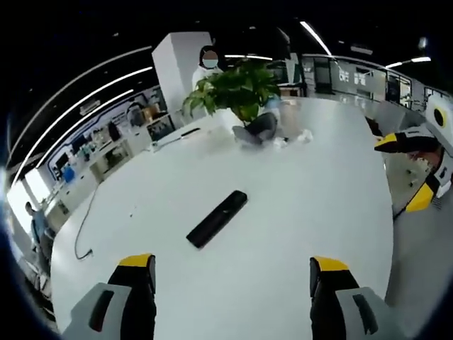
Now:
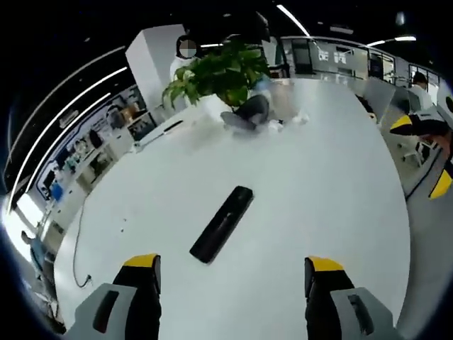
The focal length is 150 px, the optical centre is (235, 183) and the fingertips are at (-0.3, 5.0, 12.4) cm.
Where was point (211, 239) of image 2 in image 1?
[206, 229]
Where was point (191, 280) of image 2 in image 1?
[183, 262]
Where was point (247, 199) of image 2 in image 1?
[241, 201]
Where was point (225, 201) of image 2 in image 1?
[223, 201]
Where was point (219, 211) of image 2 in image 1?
[216, 209]
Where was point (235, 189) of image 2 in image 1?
[233, 193]
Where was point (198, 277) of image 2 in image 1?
[191, 261]
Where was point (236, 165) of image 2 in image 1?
[239, 173]
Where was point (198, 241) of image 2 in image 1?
[195, 230]
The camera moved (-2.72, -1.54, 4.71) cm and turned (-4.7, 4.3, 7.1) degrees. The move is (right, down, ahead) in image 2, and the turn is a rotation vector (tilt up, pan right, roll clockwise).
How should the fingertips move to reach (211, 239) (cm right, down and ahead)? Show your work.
Same point in image 1: (206, 229)
Lens distortion: small
With the camera's turn undone = (206, 229) rotated by (4.7, -4.3, -7.1) degrees = (200, 220)
Shift in y = 220 − 239 = -19 px
Pixels from centre = 220 − 183 = 37 px
Depth = (focal length × move down − pixels from centre × move ahead) ÷ shift = (150 × (-1.54) − 37 × 4.71) ÷ (-19) = (-231 − 174.27) ÷ (-19) = -405.27 ÷ (-19) = 21.3 cm
Right of the camera ≈ -3.6 cm
Down from the camera ≈ 8.5 cm
From the fingertips = (right, down, depth) − fingertips = (-3.6, 8.5, 21.3) − (-0.3, 5.0, 12.4) = (-3.3, 3.5, 8.9) cm
Between the fingers? no
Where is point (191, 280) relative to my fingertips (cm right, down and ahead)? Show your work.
Same point in image 1: (183, 262)
Lens distortion: too large to triangulate
Estimated depth ≈ 18.8 cm
Right of the camera ≈ -6.7 cm
Down from the camera ≈ 15.0 cm
From the fingertips = (right, down, depth) − fingertips = (-6.7, 15.0, 18.8) − (-0.3, 5.0, 12.4) = (-6.4, 10.0, 6.4) cm
Between the fingers? no
